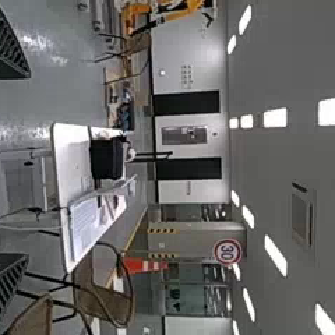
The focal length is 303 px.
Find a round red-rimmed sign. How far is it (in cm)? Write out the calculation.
Location: (228, 251)
Opposite edges: (214, 251), (242, 251)
Span in pixels = 242 - 214 = 28 px
Real span ≈ 45.3 cm
Distance = focal length * real span / span in pixels = 303 * 45.3 / 28 = 490.2 cm
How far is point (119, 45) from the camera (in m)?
5.239
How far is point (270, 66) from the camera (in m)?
5.438
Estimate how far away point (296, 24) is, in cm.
410.4
